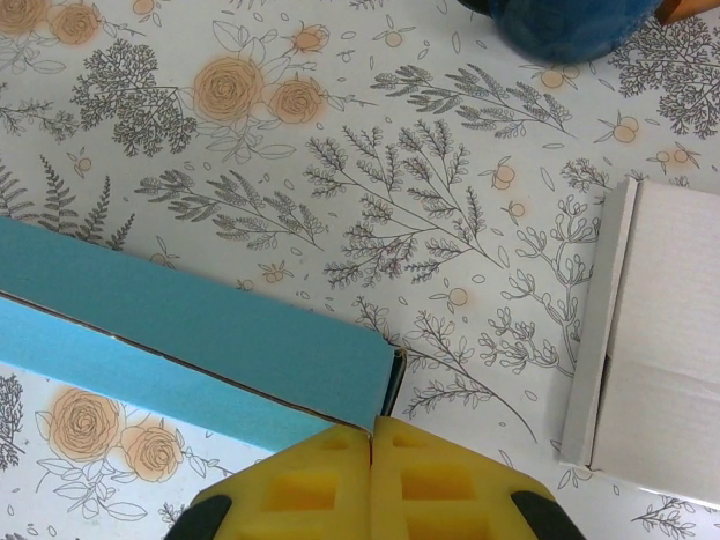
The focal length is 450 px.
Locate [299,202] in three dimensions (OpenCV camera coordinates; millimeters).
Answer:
(-32, -36, 242)

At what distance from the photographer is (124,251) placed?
0.244 metres

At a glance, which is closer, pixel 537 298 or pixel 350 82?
pixel 537 298

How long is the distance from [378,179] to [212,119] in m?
0.101

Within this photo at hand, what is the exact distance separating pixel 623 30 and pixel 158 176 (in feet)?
0.816

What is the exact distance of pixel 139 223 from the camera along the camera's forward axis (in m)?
0.247

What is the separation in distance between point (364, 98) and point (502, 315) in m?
0.137

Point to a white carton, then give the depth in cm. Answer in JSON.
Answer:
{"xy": [673, 342], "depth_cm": 18.7}

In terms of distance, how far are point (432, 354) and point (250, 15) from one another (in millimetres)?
219

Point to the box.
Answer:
(188, 330)

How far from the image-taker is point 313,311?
0.232 meters

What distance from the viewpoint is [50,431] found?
0.765 ft

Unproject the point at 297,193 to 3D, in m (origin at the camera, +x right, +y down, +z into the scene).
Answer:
(-0.033, -0.041, 0.243)

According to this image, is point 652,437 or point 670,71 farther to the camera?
point 670,71

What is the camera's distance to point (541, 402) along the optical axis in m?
0.217

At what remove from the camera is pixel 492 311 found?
225 millimetres

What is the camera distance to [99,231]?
0.812ft

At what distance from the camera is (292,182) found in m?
0.244

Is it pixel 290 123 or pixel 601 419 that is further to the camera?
pixel 290 123
